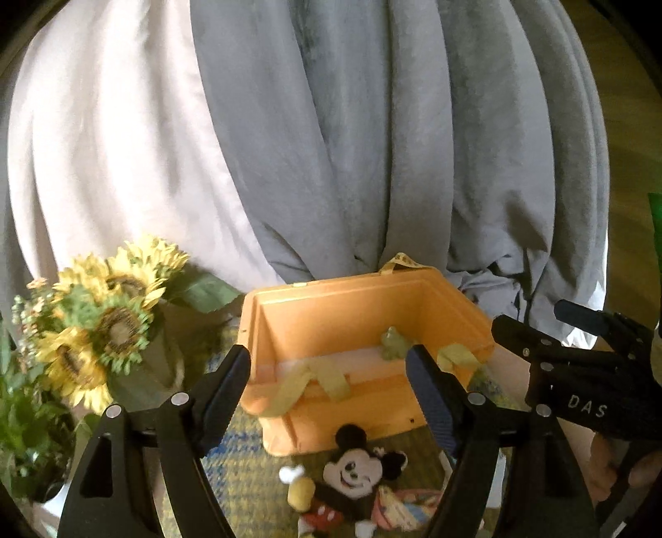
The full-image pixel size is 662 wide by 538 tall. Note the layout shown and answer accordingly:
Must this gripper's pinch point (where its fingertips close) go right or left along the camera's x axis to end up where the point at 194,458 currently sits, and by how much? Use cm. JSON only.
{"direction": "left", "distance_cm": 3.5}

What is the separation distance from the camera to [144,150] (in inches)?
9.51

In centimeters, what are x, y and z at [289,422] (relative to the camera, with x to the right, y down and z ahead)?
(-4.1, 14.9, 23.8)

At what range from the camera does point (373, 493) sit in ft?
0.642

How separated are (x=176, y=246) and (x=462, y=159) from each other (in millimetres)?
468

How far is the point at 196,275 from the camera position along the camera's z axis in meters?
0.340

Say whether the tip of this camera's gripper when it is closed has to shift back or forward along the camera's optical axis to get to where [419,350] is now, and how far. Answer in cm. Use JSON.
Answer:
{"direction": "back", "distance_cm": 2.8}

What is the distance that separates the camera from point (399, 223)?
14.02 inches

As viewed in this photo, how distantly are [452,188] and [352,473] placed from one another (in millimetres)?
393

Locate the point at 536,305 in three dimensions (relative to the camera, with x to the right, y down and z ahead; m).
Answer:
(0.416, 0.047, 0.382)

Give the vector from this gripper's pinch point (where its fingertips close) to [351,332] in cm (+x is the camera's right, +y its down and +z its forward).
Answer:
(3.7, 4.6, 27.1)

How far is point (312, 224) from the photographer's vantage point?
1.114ft

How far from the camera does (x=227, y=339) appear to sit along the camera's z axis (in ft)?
1.366

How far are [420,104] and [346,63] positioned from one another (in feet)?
0.357

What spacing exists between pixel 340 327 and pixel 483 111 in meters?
0.416

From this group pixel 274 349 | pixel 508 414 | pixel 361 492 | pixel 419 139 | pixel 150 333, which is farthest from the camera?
pixel 274 349

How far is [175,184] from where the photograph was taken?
28.6 centimetres

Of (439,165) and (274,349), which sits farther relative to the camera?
(274,349)

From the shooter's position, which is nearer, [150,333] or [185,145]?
[150,333]

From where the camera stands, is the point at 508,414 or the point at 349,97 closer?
the point at 508,414

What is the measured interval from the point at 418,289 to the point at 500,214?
0.659 ft

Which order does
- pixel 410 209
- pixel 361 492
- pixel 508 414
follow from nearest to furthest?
pixel 508 414, pixel 361 492, pixel 410 209

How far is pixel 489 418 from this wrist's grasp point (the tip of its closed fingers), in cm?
8.8

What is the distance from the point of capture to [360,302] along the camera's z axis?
380 millimetres

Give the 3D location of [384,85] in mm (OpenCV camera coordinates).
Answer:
(78, -272, 270)

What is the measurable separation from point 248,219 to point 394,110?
0.286 metres

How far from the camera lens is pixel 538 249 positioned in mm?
347
